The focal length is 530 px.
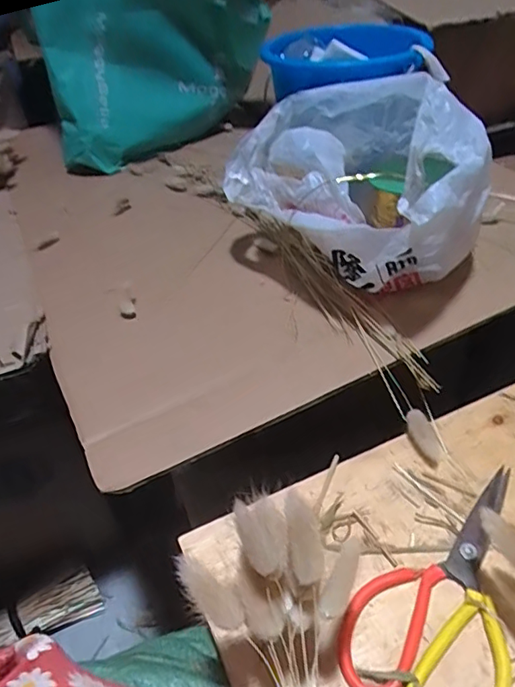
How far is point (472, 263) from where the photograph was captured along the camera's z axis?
61.6 cm

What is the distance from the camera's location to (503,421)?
475 mm

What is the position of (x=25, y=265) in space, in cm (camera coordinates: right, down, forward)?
(-31.9, -10.7, 73.3)

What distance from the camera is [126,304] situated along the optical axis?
1.926ft

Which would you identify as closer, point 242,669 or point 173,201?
point 242,669

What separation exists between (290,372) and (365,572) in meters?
0.186

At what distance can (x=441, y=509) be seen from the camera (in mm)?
414

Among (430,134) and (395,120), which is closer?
(430,134)

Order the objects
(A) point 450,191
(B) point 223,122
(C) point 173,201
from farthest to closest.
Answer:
(B) point 223,122, (C) point 173,201, (A) point 450,191

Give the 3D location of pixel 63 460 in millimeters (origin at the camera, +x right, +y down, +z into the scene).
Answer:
(-293, 177, 804)

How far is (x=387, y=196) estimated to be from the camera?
587 mm

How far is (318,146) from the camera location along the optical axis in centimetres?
52.9

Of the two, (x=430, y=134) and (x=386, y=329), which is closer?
(x=430, y=134)

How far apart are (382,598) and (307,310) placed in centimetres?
29.7

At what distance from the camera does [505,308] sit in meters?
0.552

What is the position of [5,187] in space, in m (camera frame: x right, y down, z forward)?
(-0.428, -0.265, 0.901)

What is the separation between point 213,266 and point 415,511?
385mm

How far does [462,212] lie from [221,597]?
0.372m

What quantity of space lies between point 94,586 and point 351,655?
0.714 m

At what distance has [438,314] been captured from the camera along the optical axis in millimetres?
559

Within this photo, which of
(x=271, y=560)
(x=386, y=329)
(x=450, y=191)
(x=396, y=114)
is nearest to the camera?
(x=271, y=560)

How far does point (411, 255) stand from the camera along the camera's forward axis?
503 mm

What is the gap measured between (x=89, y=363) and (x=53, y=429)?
0.655ft
